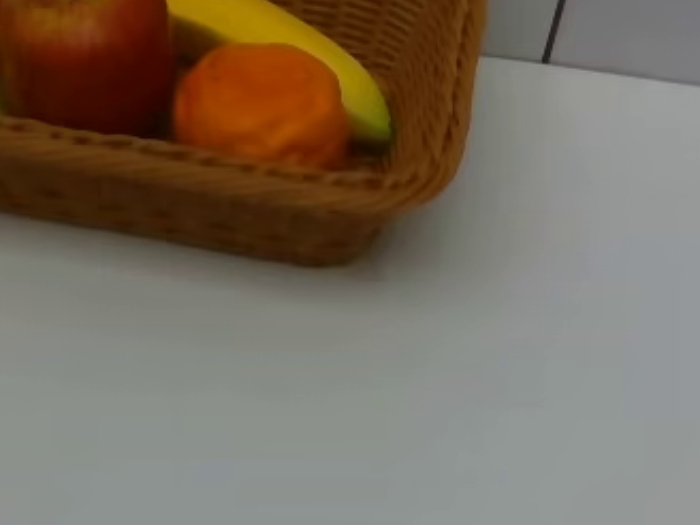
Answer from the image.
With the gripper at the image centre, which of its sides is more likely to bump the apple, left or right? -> left
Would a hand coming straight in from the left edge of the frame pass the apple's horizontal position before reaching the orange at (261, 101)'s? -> yes
